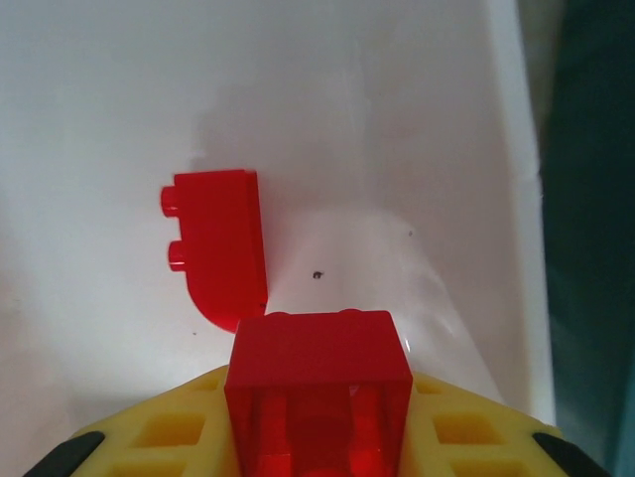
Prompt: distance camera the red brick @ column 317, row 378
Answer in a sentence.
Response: In this image, the depth of the red brick @ column 317, row 378 is roughly 6.9 cm.

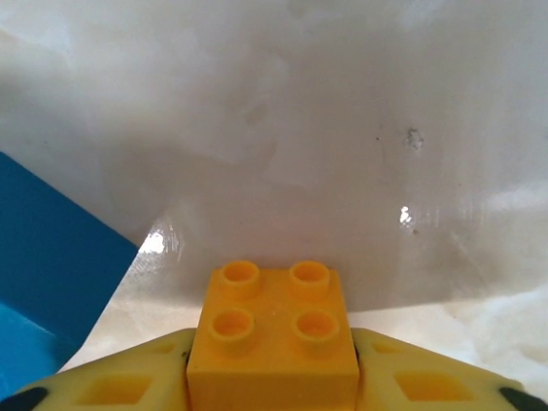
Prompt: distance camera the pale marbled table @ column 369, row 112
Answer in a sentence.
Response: In this image, the depth of the pale marbled table @ column 369, row 112 is roughly 7.9 cm.

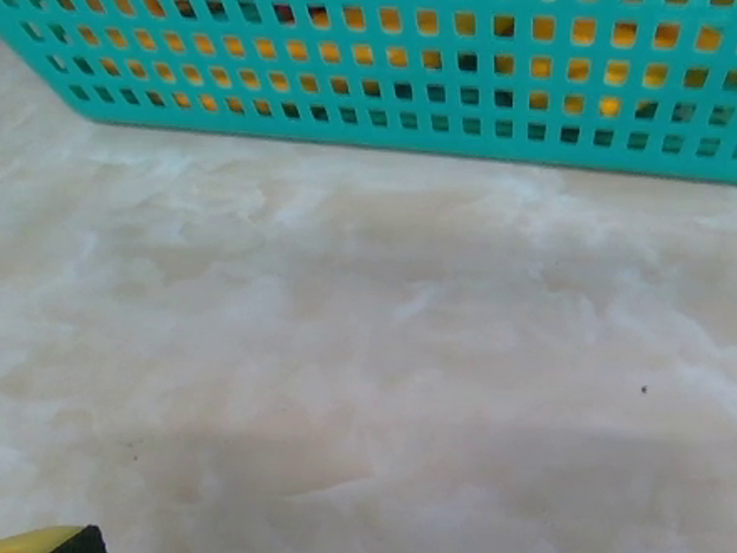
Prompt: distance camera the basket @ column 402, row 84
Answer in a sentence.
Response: In this image, the depth of the basket @ column 402, row 84 is roughly 22.0 cm.

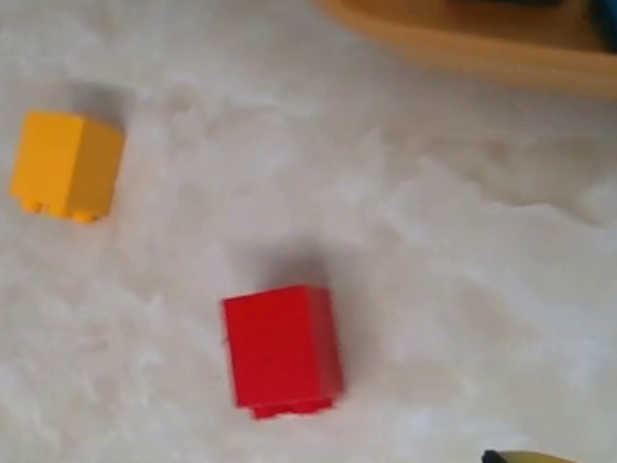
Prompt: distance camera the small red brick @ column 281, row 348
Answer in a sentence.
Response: In this image, the depth of the small red brick @ column 281, row 348 is roughly 24.5 cm.

